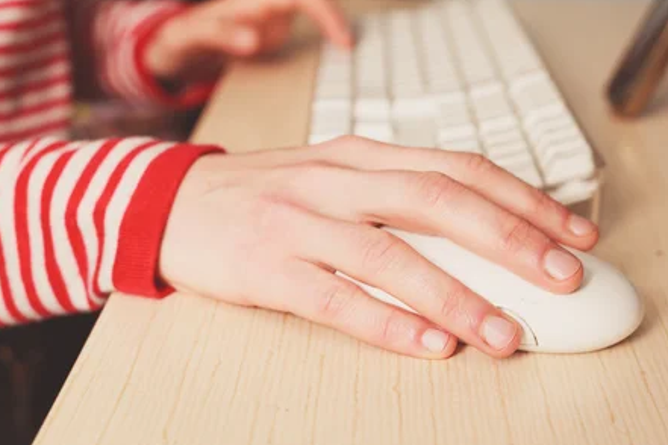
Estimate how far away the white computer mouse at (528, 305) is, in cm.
39.4
